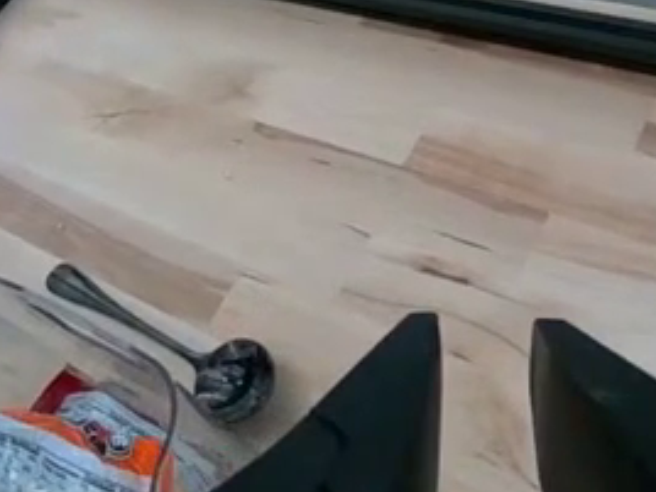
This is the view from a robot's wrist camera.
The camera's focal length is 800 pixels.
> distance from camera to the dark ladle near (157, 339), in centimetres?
Roughly 45.7 cm
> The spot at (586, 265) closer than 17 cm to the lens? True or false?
False
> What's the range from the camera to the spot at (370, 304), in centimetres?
Roughly 41.3 cm
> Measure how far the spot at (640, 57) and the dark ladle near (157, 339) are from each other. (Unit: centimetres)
Roughly 30.6 cm
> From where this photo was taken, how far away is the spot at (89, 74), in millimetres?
Roughly 605 mm
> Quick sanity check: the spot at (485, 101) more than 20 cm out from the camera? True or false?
True
